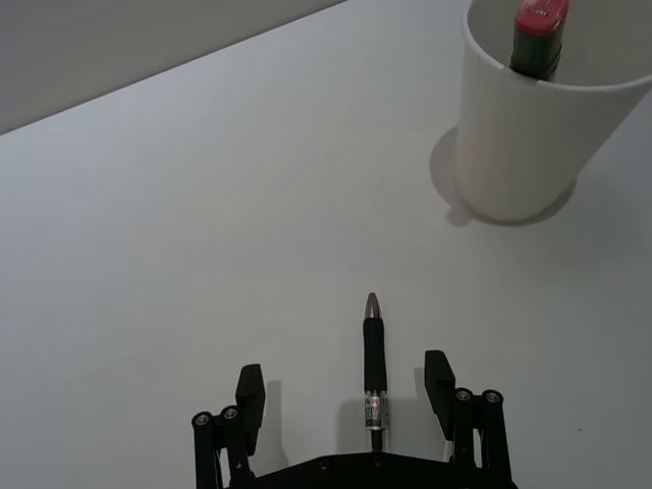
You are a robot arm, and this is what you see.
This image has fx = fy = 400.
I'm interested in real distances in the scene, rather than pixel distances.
<question>I'm wondering how far point (282, 319) is from point (113, 458).</question>
<answer>112 mm</answer>
<question>Distance from camera: which is greater, point (366, 243) or point (497, 44)?</question>
<answer>point (366, 243)</answer>
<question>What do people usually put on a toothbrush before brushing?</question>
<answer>Toothpaste.</answer>
<question>What is the direct line distance between point (492, 80) and the pen seen at (375, 357)?</question>
<answer>138 mm</answer>
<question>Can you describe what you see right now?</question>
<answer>I see a pen lying on a white surface between my gripper's black fingers, with a white cup nearby that has a red-topped object in it.</answer>
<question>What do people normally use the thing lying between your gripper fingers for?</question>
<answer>Writing.</answer>
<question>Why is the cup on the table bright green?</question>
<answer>The cup isn't green; it's white.</answer>
<question>Looking at this photo, is point (445, 158) farther from the camera than the pen seen at (375, 357)? (yes/no)</question>
<answer>yes</answer>
